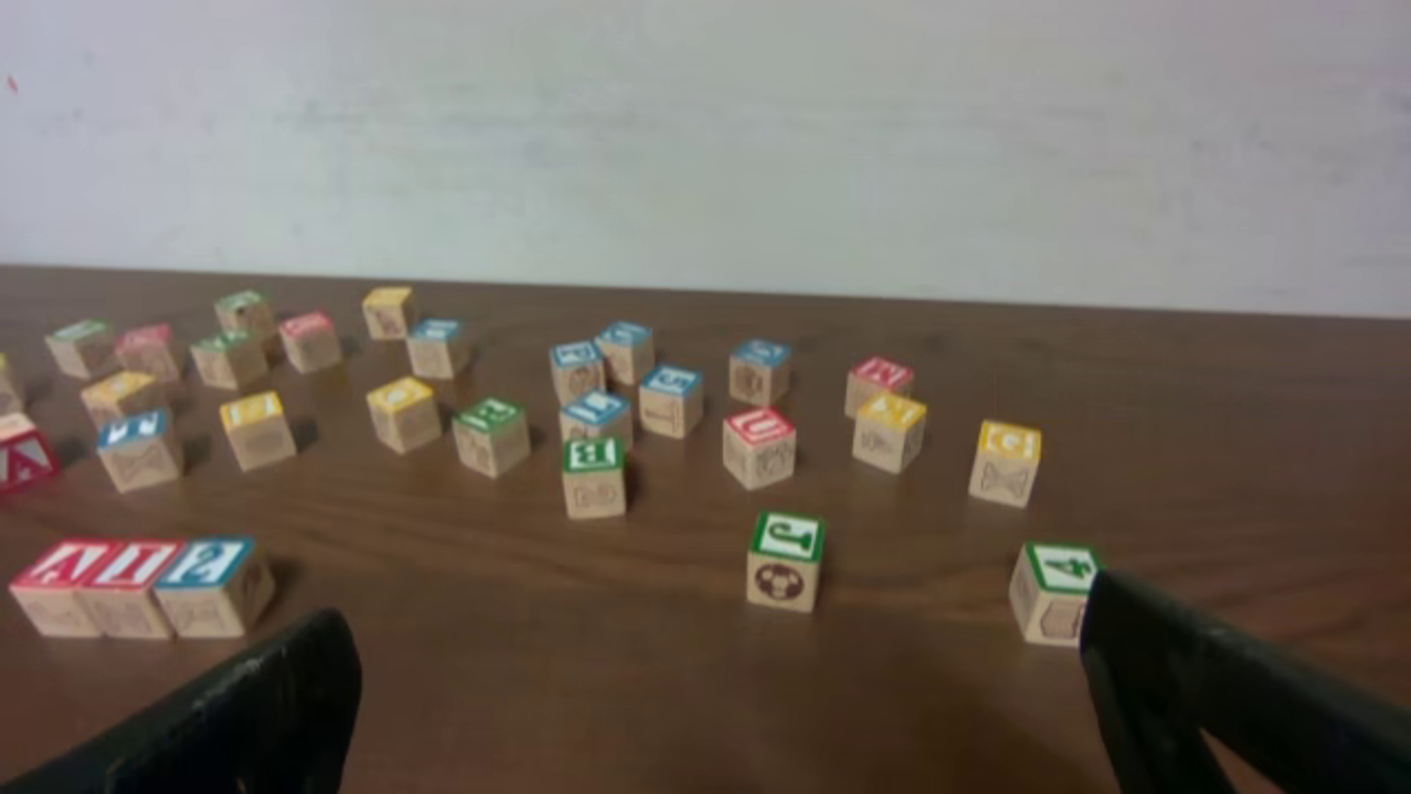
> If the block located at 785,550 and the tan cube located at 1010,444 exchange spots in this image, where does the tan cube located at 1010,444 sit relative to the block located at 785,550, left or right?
left
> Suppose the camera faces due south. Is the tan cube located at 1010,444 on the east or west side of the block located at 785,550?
west
